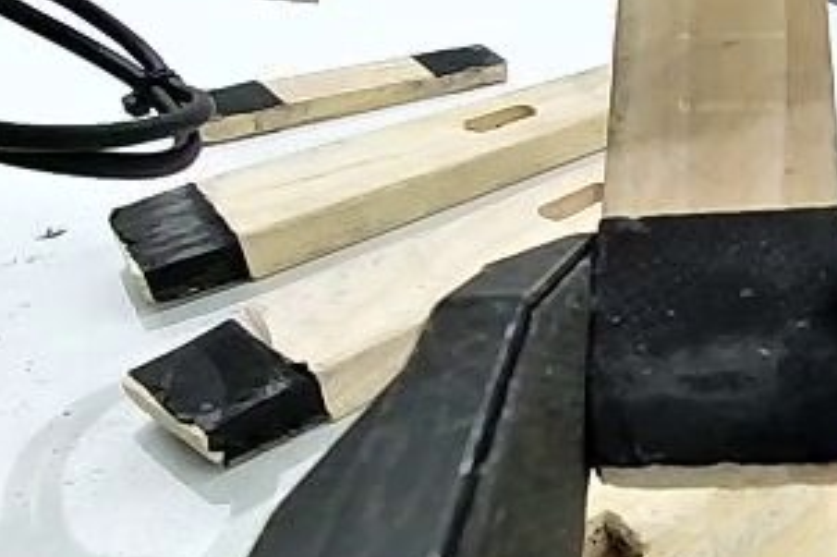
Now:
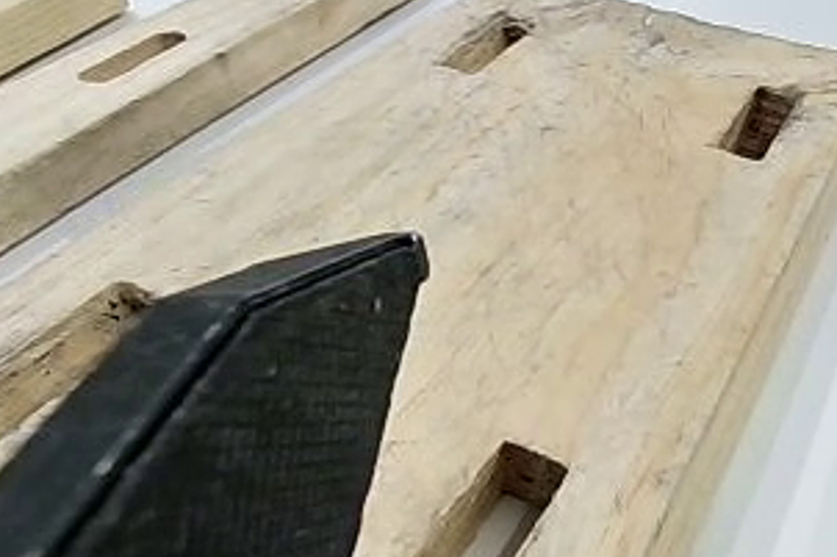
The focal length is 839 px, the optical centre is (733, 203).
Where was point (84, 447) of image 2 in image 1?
on the gripper
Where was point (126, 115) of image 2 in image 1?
hidden
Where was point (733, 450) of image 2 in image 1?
out of view
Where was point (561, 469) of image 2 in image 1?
out of view
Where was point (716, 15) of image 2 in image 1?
out of view
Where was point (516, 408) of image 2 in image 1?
out of view
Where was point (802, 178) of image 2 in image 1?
out of view
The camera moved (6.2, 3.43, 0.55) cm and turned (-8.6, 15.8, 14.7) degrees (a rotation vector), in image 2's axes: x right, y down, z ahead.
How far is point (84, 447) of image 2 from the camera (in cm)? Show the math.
Match in image 1: it moves with the camera, so can't triangulate
Depth by eye ≈ 5.6 cm
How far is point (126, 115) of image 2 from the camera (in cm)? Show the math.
Match in image 1: hidden, so can't triangulate
Depth by eye ≈ 22.6 cm
